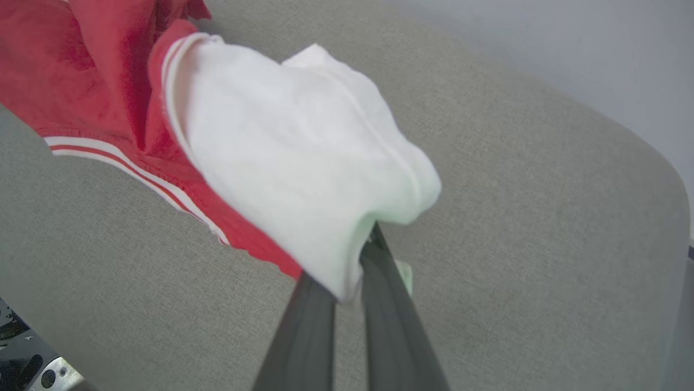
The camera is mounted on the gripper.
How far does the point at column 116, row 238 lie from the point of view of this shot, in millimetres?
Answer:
232
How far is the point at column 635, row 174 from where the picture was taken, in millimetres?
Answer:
275
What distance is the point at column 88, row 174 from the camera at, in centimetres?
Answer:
24.4
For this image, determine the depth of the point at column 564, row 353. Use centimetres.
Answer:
22.0
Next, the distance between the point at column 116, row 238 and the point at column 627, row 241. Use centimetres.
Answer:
49.0
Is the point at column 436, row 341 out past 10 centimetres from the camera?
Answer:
Yes.
